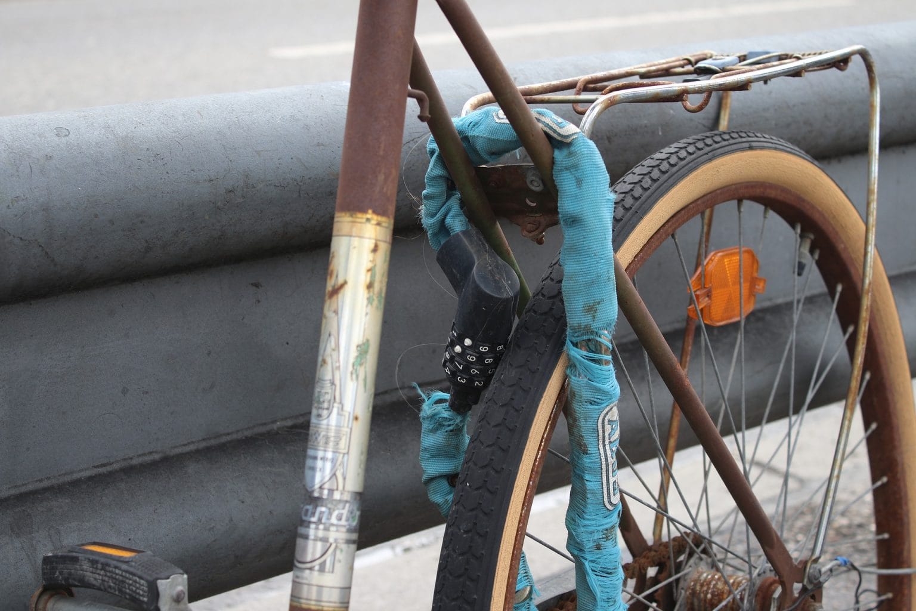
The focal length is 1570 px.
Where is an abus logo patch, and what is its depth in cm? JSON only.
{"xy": [609, 454], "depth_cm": 94.0}
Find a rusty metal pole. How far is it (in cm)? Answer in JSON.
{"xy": [704, 426], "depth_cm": 102.8}
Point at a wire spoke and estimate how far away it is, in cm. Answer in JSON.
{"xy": [708, 342], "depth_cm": 116.0}
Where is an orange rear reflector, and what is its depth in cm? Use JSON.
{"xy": [726, 286], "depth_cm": 115.9}
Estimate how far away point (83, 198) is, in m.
0.972
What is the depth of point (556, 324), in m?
0.923
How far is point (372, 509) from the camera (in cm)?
113.0
